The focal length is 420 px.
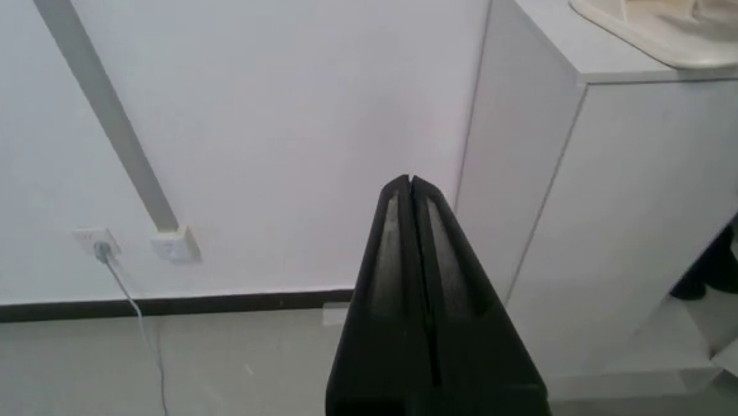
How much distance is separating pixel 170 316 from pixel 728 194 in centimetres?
120.4

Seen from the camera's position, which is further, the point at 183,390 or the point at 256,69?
the point at 183,390

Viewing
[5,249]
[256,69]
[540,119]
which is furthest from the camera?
[5,249]

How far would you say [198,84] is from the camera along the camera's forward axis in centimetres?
68.2

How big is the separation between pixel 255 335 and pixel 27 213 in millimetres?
568

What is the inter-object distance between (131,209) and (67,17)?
0.391 m

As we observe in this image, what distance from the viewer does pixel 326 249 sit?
98.9 cm

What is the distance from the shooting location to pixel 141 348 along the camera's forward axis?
1.079m

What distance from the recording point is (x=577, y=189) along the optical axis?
1.525 ft

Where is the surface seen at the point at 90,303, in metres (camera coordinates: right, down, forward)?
(-0.727, 0.250, 1.094)

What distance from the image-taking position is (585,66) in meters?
0.383

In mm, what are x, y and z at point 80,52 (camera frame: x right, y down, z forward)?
(-434, -234, 630)

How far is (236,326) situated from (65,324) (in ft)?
1.524

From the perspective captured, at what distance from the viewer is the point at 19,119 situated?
2.357 feet

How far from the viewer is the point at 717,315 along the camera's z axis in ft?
2.884

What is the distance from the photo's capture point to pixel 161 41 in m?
0.631

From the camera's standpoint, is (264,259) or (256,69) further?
(264,259)

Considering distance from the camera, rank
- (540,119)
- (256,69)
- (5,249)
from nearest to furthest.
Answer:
1. (540,119)
2. (256,69)
3. (5,249)

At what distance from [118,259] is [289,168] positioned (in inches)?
19.97

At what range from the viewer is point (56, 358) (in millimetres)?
1065

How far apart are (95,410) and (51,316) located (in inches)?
13.63

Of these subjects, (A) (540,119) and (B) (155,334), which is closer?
(A) (540,119)

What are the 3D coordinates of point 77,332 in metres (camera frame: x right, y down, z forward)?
(-0.770, 0.331, 1.109)
